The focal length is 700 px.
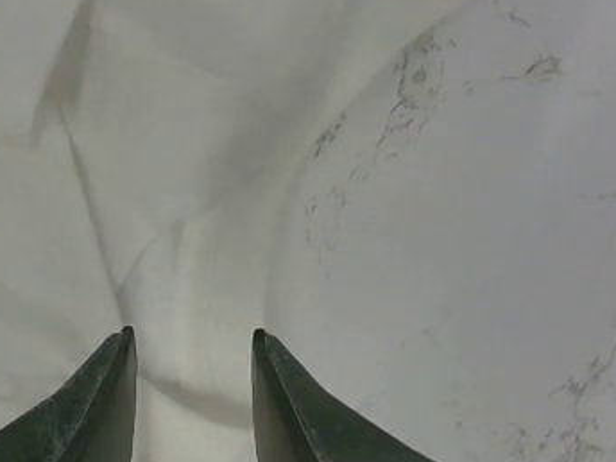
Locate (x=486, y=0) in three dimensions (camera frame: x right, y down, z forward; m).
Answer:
(0.053, -0.069, 0.223)

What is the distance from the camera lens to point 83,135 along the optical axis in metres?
0.191

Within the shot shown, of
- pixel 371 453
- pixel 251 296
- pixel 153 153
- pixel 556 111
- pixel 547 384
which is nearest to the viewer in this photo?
pixel 371 453

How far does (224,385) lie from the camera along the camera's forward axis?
22.5cm

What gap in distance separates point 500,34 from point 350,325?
0.335ft

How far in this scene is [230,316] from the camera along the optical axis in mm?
219

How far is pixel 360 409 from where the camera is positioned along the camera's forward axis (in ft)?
0.807

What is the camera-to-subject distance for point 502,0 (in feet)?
0.739

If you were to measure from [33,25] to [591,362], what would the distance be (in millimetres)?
227

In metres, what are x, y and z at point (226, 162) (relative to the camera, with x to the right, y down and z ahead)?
(-0.024, -0.020, 0.207)

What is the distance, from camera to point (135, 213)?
201 millimetres

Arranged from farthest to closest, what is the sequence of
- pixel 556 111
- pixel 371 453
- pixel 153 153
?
pixel 556 111, pixel 153 153, pixel 371 453

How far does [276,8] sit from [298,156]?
0.142 ft

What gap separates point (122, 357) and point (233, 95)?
101 millimetres

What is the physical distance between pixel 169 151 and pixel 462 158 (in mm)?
95

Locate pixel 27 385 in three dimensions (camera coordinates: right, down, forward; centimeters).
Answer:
(-8.5, 4.7, 20.1)

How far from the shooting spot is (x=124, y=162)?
0.197 metres

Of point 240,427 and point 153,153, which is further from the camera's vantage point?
point 240,427

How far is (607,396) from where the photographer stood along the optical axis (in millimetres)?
283

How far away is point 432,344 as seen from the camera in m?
0.249

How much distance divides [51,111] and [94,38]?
0.91 inches

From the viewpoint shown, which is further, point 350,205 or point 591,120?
point 591,120

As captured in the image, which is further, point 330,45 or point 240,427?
point 240,427
